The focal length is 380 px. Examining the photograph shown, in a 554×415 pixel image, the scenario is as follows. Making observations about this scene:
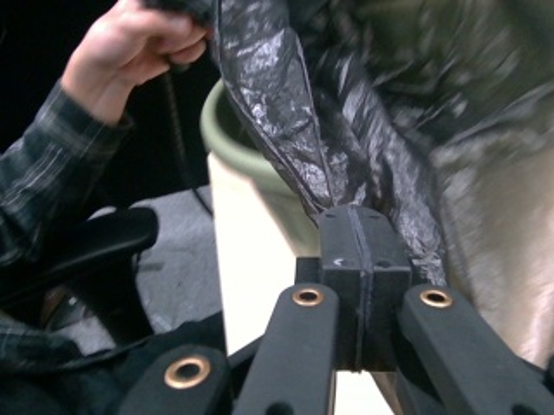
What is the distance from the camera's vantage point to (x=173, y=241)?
5.218ft

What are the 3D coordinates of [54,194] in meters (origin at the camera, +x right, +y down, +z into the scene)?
(-0.250, -0.015, 0.448)

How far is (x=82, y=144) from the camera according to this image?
1.378ft

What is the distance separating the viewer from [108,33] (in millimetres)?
344

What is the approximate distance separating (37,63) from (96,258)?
94.0 centimetres

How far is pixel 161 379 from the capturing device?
56 millimetres

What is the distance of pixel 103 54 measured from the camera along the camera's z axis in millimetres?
356

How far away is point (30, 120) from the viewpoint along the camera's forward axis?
4.074 feet

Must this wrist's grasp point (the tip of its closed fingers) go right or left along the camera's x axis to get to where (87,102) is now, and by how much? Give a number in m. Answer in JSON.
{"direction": "left", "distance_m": 0.210}

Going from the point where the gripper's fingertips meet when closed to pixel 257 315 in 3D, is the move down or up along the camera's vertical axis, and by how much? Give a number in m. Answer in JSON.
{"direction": "down", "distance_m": 0.091}

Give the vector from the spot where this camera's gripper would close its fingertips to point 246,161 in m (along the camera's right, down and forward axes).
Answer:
(-0.032, -0.027, 0.062)

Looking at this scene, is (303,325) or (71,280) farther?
(71,280)

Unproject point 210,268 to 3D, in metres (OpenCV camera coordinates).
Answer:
(-0.241, 0.226, 1.411)

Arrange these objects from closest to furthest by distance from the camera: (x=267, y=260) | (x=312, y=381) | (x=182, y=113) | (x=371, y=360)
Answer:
(x=312, y=381)
(x=371, y=360)
(x=267, y=260)
(x=182, y=113)

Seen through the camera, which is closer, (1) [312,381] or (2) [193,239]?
(1) [312,381]

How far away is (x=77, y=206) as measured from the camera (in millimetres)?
476

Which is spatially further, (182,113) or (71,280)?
(182,113)

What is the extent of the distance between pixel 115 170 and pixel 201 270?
1.585 feet

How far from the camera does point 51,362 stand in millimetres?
414

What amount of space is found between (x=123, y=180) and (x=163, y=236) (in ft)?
0.977

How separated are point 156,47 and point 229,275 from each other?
22.7cm

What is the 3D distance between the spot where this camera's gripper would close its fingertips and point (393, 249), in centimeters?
2.7

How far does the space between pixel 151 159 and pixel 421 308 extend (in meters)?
1.443

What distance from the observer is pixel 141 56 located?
364mm

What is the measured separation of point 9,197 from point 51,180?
5.4cm

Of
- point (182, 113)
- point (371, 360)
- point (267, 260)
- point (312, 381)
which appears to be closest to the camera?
point (312, 381)

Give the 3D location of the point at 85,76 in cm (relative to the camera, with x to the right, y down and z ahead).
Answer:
(-18.4, -12.7, 38.1)
